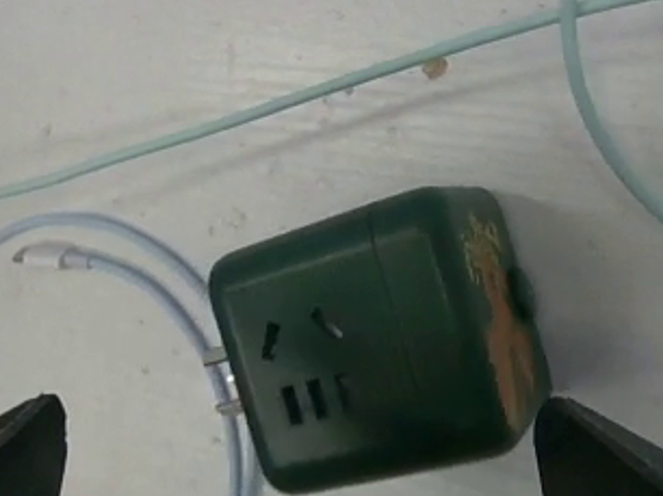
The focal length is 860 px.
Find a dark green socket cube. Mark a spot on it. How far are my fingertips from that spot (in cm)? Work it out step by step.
Where the fingertips would meet: pixel (299, 419), depth ≈ 14.9 cm
Dark green socket cube: pixel (380, 330), depth ≈ 17.2 cm
Ahead = object depth − fingertip depth = 17.2 − 14.9 = 2.3 cm
Right of the fingertips ≈ 1.6 cm
Down from the fingertips ≈ -1.5 cm
Distance = √(ahead² + right² + down²) = √(2.3² + 1.6² + (-1.5)²) = 3.2 cm
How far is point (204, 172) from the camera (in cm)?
25.0
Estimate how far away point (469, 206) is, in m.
0.183
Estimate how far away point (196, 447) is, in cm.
26.3
